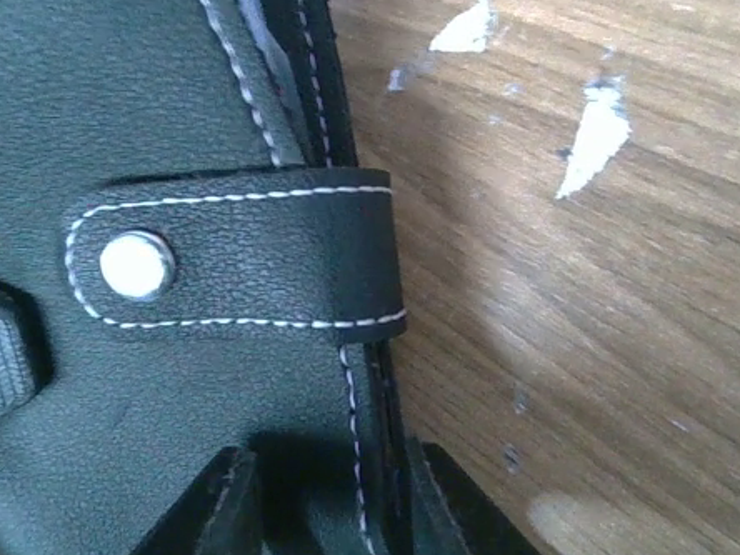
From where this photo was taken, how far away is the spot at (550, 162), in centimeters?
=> Its depth is about 8.7 cm.
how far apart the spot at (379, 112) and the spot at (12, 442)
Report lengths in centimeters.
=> Just about 7.6 cm.
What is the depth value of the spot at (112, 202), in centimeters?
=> About 7.8 cm from the camera.
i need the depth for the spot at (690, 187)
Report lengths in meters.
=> Maybe 0.079 m.
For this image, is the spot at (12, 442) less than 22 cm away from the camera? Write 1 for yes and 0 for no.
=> 1
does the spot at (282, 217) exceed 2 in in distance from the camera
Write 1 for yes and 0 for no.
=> 1
